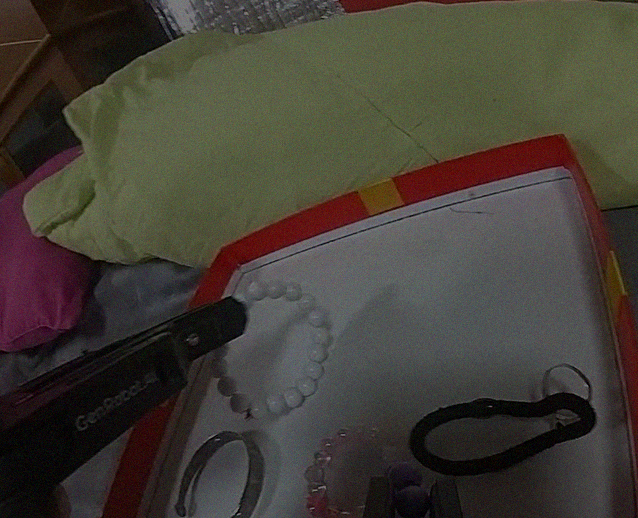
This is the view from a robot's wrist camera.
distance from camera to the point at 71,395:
10.3 centimetres
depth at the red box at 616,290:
14.3 centimetres
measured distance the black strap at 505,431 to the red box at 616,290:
6.8 centimetres
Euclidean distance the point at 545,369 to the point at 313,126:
21.4 centimetres
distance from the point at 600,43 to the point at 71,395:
30.7 centimetres
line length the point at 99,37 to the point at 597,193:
96.9 centimetres
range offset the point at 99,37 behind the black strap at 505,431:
67.3 centimetres
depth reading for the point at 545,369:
16.0 centimetres
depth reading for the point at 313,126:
30.2 centimetres
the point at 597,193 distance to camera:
23.3 centimetres
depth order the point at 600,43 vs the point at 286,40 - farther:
the point at 286,40
